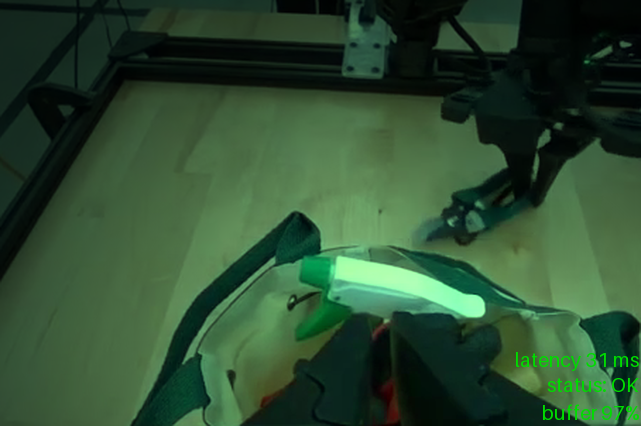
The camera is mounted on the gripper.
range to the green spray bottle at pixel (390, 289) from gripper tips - 0.107 metres
